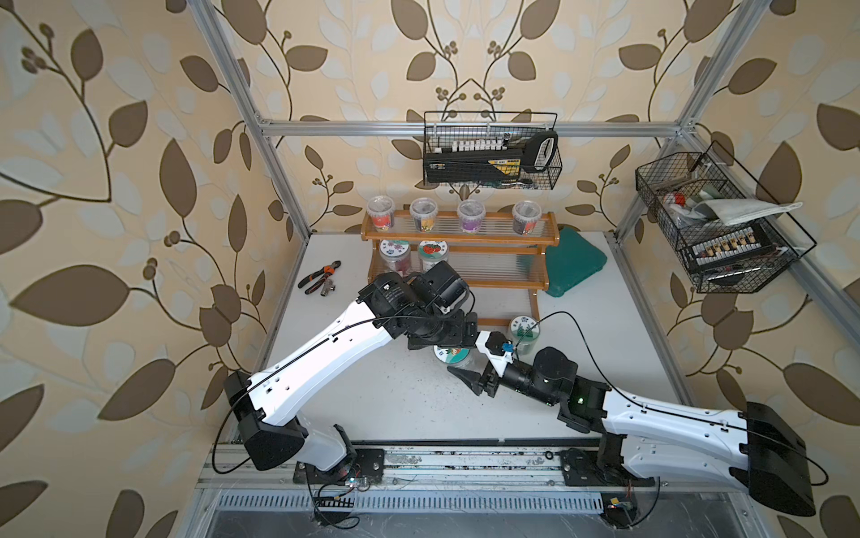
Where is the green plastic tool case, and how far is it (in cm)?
(570, 261), 76.4 cm
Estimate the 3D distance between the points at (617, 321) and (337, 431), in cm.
83.2
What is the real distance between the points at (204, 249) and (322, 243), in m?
0.471
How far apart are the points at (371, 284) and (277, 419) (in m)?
0.203
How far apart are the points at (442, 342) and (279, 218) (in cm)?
81.8
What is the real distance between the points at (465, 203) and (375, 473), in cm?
65.8
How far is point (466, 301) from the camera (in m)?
0.529
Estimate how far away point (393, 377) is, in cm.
89.5
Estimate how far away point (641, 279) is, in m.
1.161
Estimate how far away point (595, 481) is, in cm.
73.5
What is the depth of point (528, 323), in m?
0.898
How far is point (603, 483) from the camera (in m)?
0.731
